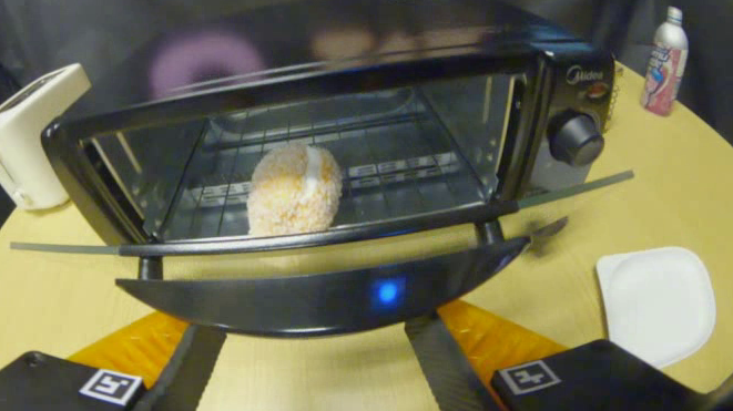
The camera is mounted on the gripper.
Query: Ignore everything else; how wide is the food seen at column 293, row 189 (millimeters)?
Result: Approximately 55 millimeters.
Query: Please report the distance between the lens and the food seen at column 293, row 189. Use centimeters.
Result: Approximately 20.4 centimeters.
